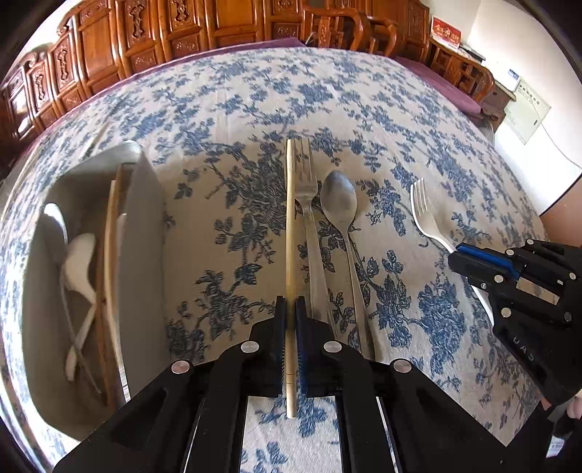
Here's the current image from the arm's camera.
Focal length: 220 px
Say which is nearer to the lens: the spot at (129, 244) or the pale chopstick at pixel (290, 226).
the spot at (129, 244)
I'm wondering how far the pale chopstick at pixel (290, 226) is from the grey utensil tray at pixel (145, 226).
9.6 centimeters
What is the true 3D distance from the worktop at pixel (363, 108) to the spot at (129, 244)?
30.2 centimeters
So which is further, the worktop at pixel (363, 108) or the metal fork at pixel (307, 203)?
the worktop
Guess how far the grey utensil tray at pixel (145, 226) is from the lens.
12.3 centimeters
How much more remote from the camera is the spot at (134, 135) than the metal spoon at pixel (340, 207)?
4.7 centimeters
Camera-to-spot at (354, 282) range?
14.6 centimeters
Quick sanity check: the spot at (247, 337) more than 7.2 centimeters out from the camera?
yes
